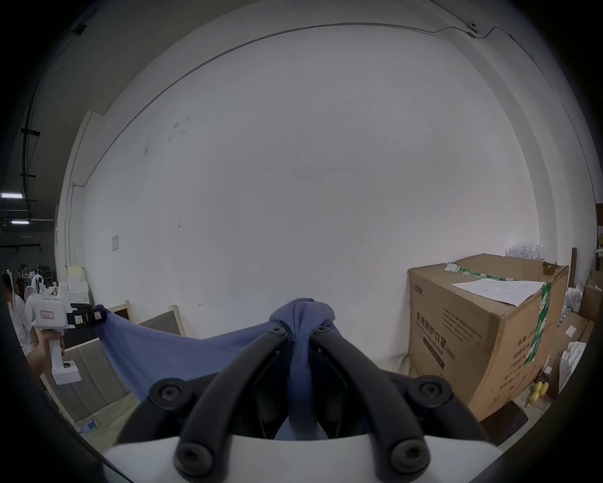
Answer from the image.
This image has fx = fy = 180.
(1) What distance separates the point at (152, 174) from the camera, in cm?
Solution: ~112.7 cm
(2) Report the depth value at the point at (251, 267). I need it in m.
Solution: ~0.952 m
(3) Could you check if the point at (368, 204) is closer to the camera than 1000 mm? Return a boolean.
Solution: true
